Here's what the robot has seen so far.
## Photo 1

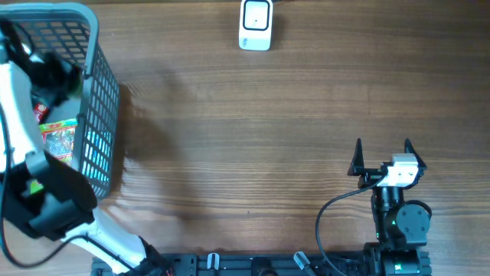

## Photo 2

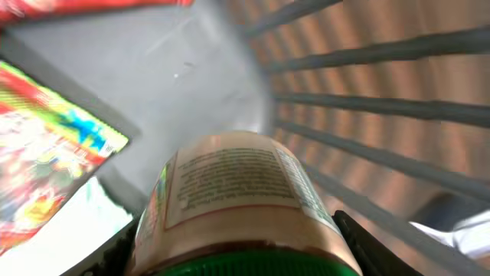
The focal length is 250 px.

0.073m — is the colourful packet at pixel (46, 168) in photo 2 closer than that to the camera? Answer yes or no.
no
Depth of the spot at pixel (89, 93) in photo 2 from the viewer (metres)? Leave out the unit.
0.191
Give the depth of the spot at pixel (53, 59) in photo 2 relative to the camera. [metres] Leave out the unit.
0.178
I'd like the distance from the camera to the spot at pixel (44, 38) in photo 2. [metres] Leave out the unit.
0.174
